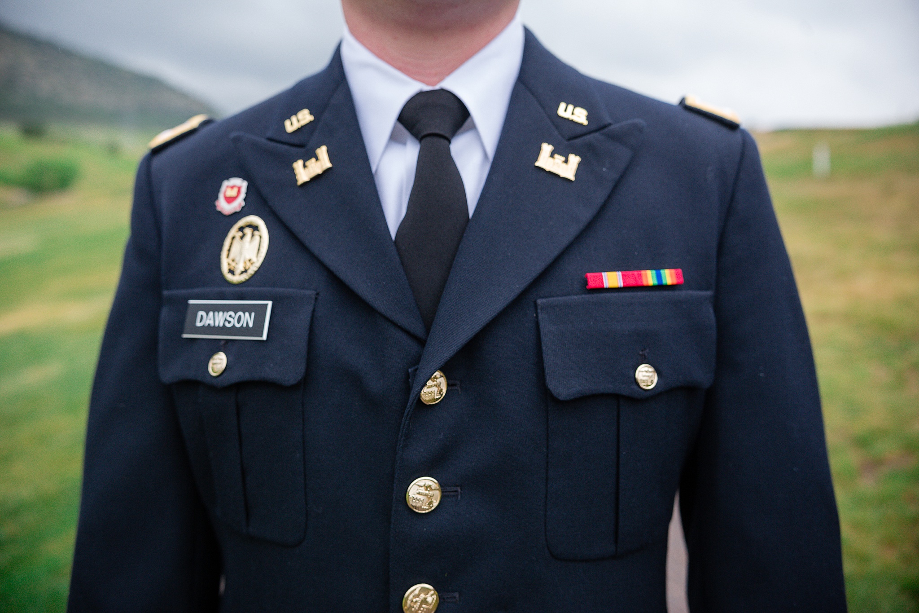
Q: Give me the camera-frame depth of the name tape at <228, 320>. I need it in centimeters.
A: About 52.5 centimeters.
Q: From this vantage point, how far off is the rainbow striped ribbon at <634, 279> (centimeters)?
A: About 50.8 centimeters.
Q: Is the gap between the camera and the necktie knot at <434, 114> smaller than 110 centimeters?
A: Yes.
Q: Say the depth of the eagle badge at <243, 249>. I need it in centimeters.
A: About 53.9 centimeters.
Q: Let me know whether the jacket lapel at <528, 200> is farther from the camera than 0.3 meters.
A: Yes.
